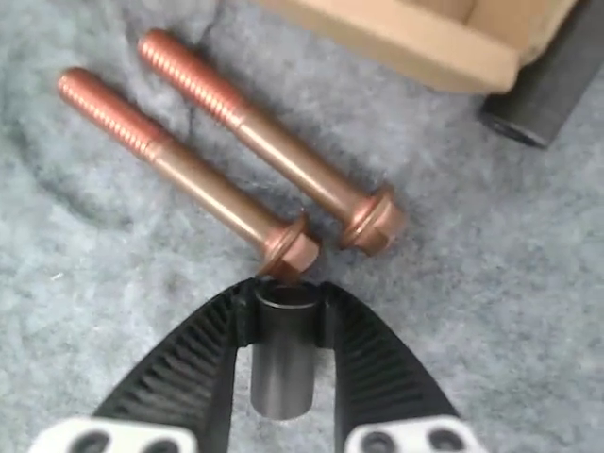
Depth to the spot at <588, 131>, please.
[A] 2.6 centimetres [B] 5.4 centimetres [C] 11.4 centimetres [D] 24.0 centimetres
C
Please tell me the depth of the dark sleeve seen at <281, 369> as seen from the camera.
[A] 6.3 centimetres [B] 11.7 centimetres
B
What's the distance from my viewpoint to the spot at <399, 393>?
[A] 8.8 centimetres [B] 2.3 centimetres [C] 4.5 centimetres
A
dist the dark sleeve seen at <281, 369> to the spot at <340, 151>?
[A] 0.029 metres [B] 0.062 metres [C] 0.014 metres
B
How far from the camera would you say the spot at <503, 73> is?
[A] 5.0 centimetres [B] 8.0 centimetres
B
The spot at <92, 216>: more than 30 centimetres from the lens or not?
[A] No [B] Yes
A
